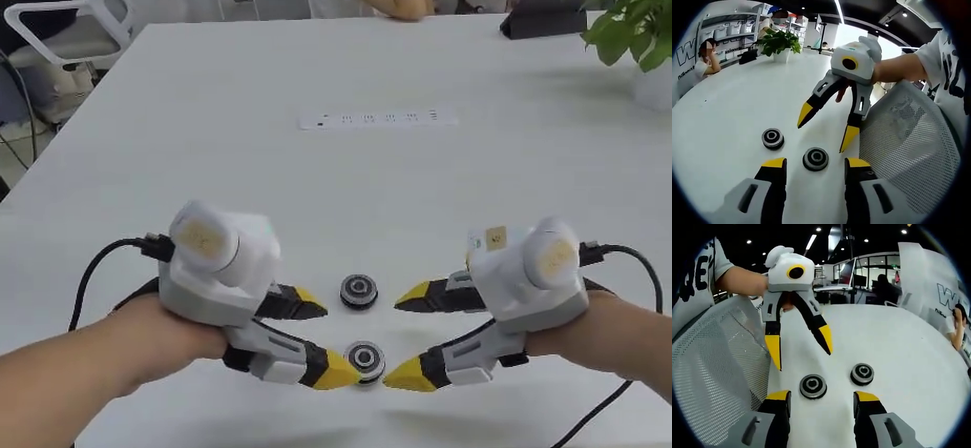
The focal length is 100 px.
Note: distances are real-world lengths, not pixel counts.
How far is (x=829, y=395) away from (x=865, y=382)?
63 mm

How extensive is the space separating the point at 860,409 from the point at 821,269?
200.17 inches

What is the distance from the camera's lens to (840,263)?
11.881ft

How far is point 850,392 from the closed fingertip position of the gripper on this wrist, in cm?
5.2

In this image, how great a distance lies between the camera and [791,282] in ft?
0.417

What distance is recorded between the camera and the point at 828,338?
16.2 centimetres

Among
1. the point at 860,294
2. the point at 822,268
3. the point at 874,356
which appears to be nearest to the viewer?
the point at 874,356

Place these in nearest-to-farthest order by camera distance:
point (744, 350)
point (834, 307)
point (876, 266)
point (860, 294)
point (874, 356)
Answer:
point (744, 350), point (874, 356), point (834, 307), point (860, 294), point (876, 266)

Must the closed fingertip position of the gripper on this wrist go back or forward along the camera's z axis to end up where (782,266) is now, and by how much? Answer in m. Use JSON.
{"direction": "back", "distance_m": 0.025}

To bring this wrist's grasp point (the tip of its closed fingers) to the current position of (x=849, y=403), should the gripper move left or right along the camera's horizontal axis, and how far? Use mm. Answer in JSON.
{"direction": "right", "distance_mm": 39}

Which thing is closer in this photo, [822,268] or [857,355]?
[857,355]

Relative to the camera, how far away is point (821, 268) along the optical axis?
3711 millimetres

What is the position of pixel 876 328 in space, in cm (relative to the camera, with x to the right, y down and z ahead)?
(20.3, -5.4, 33.4)

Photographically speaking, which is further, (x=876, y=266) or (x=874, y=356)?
(x=876, y=266)

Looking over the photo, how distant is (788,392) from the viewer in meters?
0.096

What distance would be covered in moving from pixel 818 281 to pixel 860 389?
4417 millimetres

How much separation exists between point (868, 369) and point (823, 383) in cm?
8.4

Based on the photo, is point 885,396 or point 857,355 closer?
point 885,396

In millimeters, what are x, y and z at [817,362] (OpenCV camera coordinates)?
(-10, 42, 205)

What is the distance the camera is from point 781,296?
0.484 ft

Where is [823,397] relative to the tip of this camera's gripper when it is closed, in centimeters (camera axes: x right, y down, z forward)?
(-0.3, 2.5, 1.6)

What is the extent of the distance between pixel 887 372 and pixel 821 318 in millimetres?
175

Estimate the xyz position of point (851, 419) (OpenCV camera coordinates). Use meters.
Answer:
(0.043, 0.111, 0.108)

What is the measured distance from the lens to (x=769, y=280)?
111 mm

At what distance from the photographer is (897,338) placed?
28.1 cm

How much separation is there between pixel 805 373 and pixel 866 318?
0.365 meters

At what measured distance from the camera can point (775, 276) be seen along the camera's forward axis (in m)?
0.109
